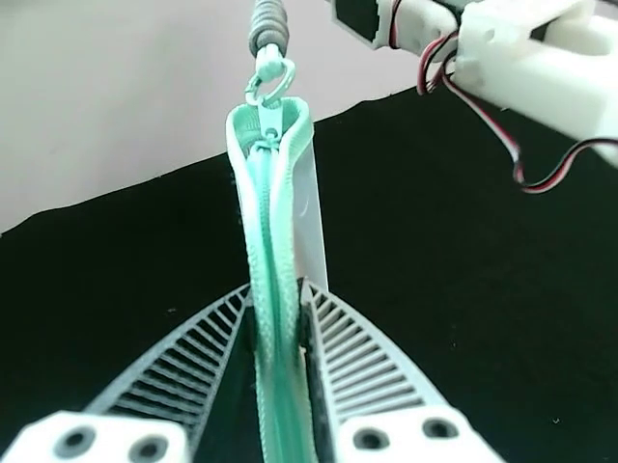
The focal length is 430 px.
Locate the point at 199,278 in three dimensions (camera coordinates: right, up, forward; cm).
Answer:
(-9.8, -3.8, 39.7)

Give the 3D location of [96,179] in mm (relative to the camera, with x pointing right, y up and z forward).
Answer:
(-234, 64, 487)

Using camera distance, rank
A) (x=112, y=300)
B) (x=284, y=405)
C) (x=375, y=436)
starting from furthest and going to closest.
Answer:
(x=112, y=300)
(x=284, y=405)
(x=375, y=436)

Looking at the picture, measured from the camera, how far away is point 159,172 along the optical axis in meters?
0.511

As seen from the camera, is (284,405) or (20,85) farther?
(20,85)

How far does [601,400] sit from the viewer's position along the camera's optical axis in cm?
27.2

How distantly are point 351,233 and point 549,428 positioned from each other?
21.3 cm

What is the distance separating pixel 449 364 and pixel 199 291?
21.4cm

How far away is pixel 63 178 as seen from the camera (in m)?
0.472

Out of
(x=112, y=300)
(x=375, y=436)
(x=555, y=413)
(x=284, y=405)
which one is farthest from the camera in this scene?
(x=112, y=300)

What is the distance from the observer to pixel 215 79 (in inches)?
18.35

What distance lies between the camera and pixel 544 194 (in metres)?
0.405

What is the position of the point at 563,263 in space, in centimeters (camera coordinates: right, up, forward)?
(20.4, -2.1, 34.9)

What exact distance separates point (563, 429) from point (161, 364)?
262 mm

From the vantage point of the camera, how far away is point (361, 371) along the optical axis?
100 millimetres

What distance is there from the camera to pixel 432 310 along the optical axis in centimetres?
33.7

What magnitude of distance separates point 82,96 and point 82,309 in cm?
20.4

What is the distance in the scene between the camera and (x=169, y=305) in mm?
379

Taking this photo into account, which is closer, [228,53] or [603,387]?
[603,387]

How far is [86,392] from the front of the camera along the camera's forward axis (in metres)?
0.331

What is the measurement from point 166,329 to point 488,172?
13.34 inches

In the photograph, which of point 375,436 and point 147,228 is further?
point 147,228

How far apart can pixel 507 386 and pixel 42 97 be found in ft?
1.511
